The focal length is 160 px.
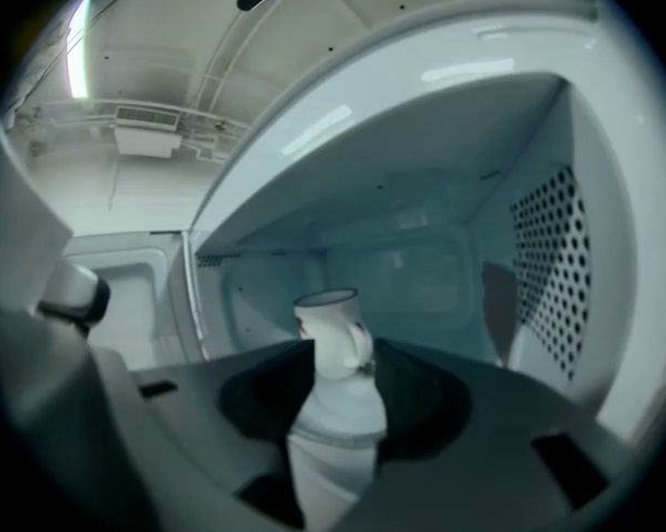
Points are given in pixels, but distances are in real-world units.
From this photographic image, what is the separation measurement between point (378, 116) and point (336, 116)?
0.043ft

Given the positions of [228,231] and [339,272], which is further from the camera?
[339,272]

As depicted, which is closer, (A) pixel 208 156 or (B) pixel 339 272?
(B) pixel 339 272

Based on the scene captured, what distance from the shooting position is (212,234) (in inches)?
4.50

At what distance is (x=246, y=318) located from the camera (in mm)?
227

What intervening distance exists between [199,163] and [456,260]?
3823mm

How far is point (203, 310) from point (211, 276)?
4.3 centimetres

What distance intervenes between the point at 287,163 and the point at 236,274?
209 mm

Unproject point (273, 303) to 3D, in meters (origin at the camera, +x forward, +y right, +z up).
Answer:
(0.268, -0.100, -0.063)

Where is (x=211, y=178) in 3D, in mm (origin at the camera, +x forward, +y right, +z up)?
(2431, -2236, 1577)

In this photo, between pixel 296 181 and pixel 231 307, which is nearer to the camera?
pixel 296 181

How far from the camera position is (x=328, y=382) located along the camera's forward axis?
0.542ft

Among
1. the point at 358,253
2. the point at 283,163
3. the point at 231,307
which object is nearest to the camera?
the point at 283,163

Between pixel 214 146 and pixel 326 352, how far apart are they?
10.431 feet

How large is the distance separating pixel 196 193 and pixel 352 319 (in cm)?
340.6

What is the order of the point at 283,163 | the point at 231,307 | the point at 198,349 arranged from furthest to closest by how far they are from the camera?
the point at 231,307 > the point at 198,349 > the point at 283,163

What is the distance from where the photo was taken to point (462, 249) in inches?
7.97

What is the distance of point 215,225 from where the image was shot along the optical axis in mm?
102

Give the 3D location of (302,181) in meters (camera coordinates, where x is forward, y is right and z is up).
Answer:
(0.061, -0.013, 0.034)

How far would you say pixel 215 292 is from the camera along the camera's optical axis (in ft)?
0.615

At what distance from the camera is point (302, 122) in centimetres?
4.4

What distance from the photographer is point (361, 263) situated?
314 mm

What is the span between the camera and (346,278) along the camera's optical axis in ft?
1.108
